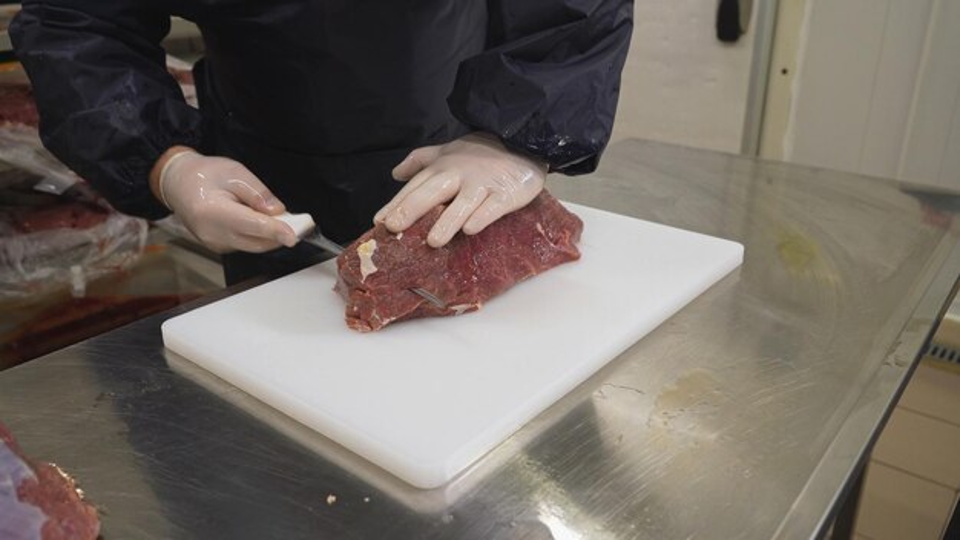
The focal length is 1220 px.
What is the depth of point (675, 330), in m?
1.08
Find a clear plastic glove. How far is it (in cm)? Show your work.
Position in the image: (462, 183)
Opposite edges: (374, 217), (546, 166)
Size in pixels = sqrt((546 - 374)^2 + (217 - 166)^2) = 179 px
Physical size ≈ 16.3 cm
Distance from the camera = focal length * physical size / size in pixels = 1220 * 16.3 / 179 = 111.1 cm
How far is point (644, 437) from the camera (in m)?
0.93
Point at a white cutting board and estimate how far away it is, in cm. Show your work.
Position in the image: (457, 356)
Opposite edges: (167, 347), (738, 264)
Size in pixels = sqrt((738 - 167)^2 + (347 - 264)^2) = 577 px
Physical size ≈ 48.2 cm
Distance from the camera = focal length * physical size / size in pixels = 1220 * 48.2 / 577 = 101.9 cm
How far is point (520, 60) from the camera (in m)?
1.15
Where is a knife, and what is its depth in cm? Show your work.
Position in the image: (333, 247)
Opposite edges: (279, 215), (445, 307)
Size in pixels = sqrt((445 - 279)^2 + (307 - 215)^2) = 190 px
Physical size ≈ 17.1 cm
Distance from the camera = focal length * physical size / size in pixels = 1220 * 17.1 / 190 = 109.8 cm
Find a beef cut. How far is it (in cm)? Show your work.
Position in the image: (451, 264)
Opposite edges: (338, 292), (580, 230)
Size in pixels = sqrt((580 - 338)^2 + (292 - 230)^2) = 250 px
Physical size ≈ 22.1 cm
Distance from the camera = focal length * physical size / size in pixels = 1220 * 22.1 / 250 = 107.8 cm
